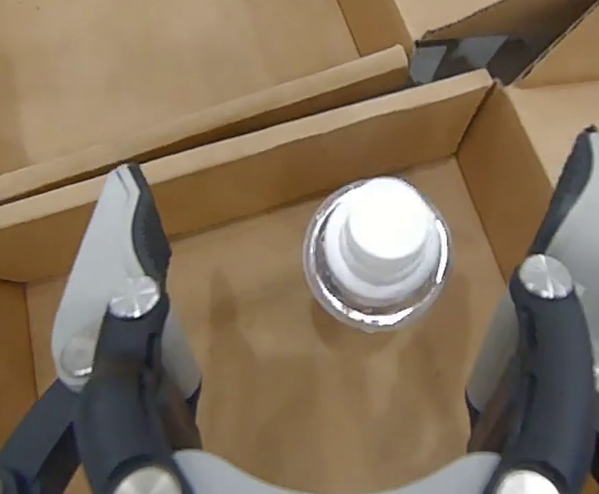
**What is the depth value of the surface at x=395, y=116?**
Looks like 17.2 cm.

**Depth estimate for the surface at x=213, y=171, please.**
Maybe 17.9 cm.

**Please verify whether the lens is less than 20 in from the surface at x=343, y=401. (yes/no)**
Yes

